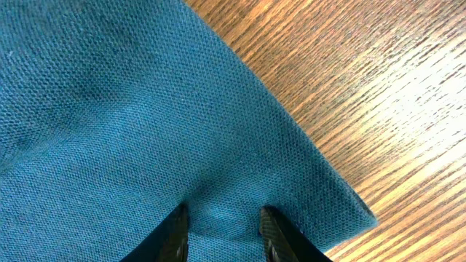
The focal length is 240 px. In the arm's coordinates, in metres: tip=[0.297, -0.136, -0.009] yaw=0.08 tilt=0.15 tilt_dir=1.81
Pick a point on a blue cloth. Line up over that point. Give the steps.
Blue cloth: at (146, 126)
Spot straight below the gripper: (230, 215)
Offset right in the image ~ -0.031 m
Offset up in the image ~ 0.037 m
Image right, in the arm's axes = (cos(yaw), sin(yaw)) = (cos(0.08), sin(0.08)) = (0.997, 0.080)
Image up, in the arm's axes = (-sin(yaw), cos(yaw)) = (-0.080, 0.997)
Move = offset right * image right + offset up * image up = -0.031 * (0.997, 0.080) + 0.037 * (-0.080, 0.997) = (-0.034, 0.034) m
Goal = tip + move = (0.297, -0.136) + (-0.034, 0.034) = (0.263, -0.102) m
Distance to move = sqrt((-0.034)**2 + 0.034**2) = 0.048 m
Already lined up (within 0.02 m)? 0.048 >= 0.02, so no
